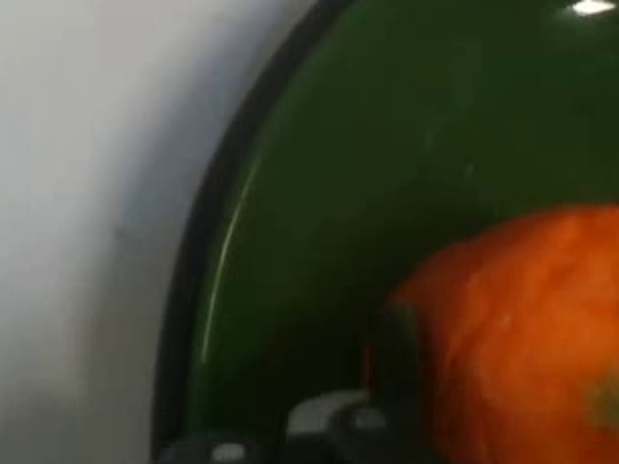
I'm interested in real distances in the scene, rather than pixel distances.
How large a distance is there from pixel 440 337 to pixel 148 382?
68 millimetres

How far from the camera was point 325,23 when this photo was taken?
212 mm

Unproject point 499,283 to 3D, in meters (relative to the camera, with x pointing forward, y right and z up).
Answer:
(0.173, 0.027, -0.007)

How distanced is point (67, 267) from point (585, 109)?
0.348 ft

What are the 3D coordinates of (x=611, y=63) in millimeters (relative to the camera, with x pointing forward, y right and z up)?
(245, 62, 34)

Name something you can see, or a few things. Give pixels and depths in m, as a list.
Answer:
- green plate (515,73): 0.239 m
- orange (575,364): 0.166 m

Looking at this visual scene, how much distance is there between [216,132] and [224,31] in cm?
2.0

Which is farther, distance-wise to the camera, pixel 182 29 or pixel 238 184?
pixel 182 29

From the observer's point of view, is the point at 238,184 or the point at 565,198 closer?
the point at 238,184

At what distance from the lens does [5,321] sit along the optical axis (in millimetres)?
215

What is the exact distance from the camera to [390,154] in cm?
22.9

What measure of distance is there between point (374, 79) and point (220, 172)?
1.41 inches

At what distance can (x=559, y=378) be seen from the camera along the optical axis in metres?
0.165

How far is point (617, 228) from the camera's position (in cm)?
18.0

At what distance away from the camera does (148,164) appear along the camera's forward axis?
22.5cm

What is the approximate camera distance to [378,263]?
8.95 inches

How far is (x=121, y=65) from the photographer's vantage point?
0.227 meters
